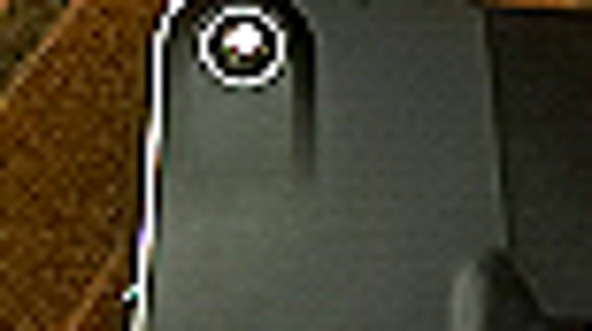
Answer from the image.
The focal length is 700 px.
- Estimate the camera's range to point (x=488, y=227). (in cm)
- 44.2 cm
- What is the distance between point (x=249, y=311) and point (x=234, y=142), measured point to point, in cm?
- 10.1 cm
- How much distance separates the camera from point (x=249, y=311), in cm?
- 42.1 cm
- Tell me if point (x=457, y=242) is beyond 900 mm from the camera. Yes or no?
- no
